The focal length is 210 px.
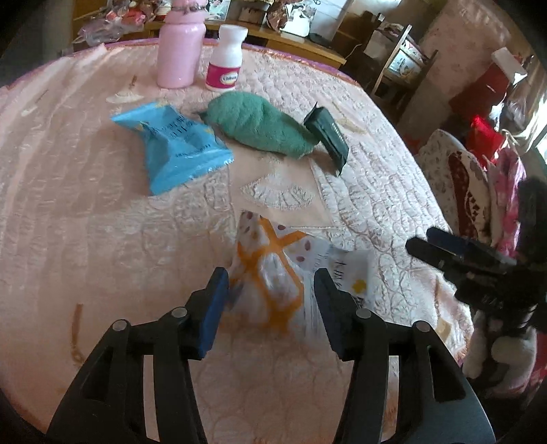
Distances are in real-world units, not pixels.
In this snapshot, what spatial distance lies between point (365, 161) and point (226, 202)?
0.230m

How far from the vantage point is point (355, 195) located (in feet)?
0.791

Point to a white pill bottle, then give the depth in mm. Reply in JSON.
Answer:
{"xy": [225, 58], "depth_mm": 227}

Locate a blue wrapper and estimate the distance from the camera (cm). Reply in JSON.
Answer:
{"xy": [174, 146], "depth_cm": 16.2}

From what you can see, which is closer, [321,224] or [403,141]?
[321,224]

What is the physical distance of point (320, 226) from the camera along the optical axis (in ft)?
0.658

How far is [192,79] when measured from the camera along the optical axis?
0.259 meters

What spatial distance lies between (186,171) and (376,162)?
0.284m

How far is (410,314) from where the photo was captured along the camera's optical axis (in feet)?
0.597

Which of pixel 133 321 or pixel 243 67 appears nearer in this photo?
pixel 133 321

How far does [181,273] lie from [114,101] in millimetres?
279

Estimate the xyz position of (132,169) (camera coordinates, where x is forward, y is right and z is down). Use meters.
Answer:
(0.169, -0.134, -0.051)

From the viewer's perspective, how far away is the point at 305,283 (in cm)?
14.8

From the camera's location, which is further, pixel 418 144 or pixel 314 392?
pixel 418 144

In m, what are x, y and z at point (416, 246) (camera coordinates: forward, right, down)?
(0.140, 0.118, 0.020)

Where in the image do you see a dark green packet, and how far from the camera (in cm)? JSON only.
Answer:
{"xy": [328, 137], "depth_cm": 21.4}

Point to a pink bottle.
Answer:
(179,47)

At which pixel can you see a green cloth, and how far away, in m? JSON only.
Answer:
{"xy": [259, 125], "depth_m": 0.198}

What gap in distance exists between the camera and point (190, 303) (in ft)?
0.271

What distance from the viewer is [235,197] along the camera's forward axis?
0.616 ft

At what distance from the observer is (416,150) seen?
1139mm

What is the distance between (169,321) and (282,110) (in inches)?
12.40
